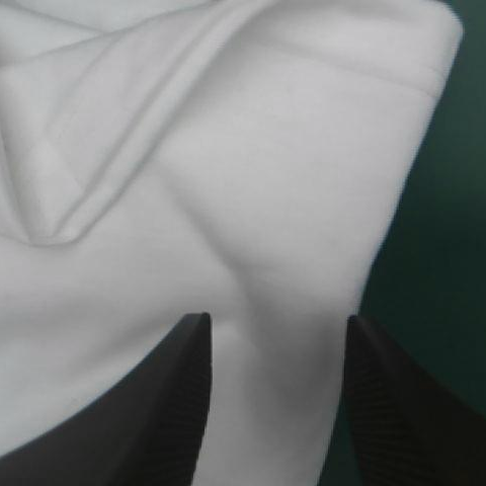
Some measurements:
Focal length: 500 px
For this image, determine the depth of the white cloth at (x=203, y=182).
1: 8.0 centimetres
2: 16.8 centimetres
2
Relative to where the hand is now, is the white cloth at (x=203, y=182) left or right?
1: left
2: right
1
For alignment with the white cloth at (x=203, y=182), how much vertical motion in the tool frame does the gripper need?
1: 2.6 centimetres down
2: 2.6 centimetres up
2
